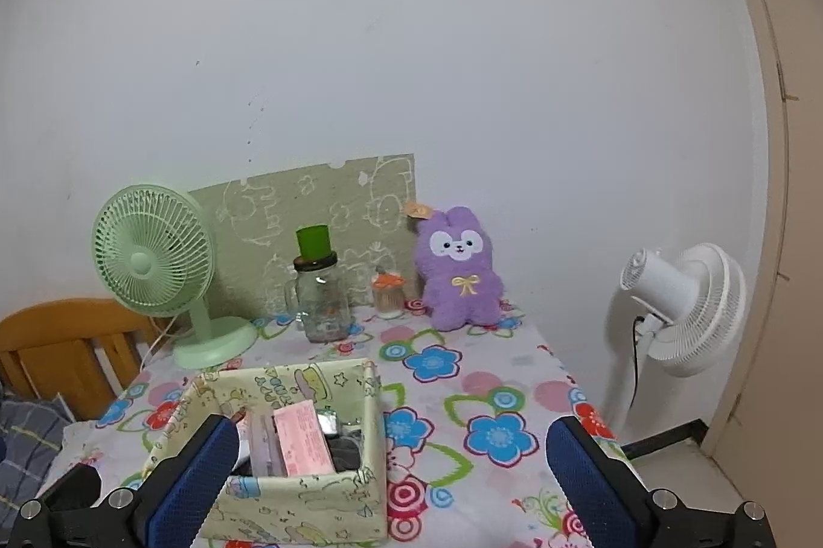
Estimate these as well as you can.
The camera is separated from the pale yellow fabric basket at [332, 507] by 24.2 centimeters.
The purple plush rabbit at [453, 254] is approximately 12.1 centimeters in width.
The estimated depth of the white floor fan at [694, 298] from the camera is 54.1 centimeters.
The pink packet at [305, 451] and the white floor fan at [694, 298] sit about 71.7 centimeters from each other.
